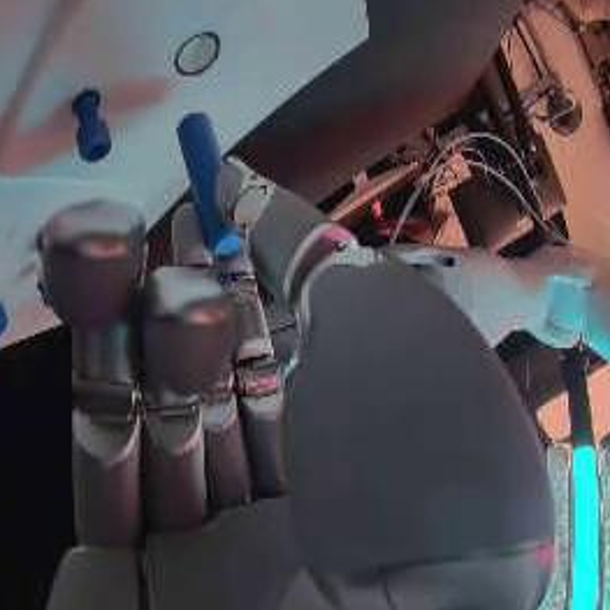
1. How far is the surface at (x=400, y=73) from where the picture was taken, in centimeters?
27
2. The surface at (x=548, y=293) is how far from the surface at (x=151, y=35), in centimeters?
50
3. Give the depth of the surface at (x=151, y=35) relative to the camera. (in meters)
0.10
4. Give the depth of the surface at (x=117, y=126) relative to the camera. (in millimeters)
124
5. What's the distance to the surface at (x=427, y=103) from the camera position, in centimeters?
41
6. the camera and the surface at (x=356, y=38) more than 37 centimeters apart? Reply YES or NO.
NO
